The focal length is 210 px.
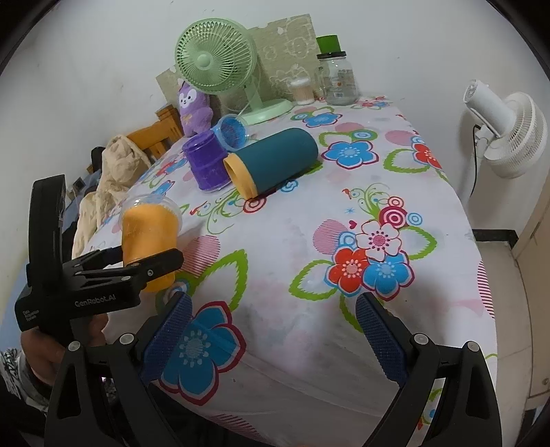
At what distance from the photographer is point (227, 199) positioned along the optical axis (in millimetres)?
282

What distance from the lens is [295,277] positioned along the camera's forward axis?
17.0cm

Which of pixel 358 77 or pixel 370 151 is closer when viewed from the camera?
pixel 370 151

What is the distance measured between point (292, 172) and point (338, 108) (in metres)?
0.311

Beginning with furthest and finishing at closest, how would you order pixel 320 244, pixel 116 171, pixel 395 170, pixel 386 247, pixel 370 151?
pixel 116 171, pixel 370 151, pixel 395 170, pixel 320 244, pixel 386 247

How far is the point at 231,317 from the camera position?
162mm

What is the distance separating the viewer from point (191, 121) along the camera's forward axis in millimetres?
596

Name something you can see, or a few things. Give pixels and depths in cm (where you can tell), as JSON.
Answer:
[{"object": "cup", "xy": [148, 241], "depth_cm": 17.4}, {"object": "white fan", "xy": [505, 131]}]

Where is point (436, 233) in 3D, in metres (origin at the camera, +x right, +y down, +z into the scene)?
(0.146, -0.002, 0.148)

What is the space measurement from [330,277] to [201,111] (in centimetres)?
66.8

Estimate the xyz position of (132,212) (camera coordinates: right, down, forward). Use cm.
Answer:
(-13.9, -2.3, 17.6)

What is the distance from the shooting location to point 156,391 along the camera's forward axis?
127mm

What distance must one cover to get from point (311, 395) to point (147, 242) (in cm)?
18.4

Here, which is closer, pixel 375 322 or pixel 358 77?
pixel 375 322

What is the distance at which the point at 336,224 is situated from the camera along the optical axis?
0.193 m

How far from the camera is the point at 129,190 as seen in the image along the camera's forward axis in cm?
51.2

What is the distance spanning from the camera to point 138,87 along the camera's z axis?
0.591 metres

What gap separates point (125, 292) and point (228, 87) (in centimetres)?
51.3
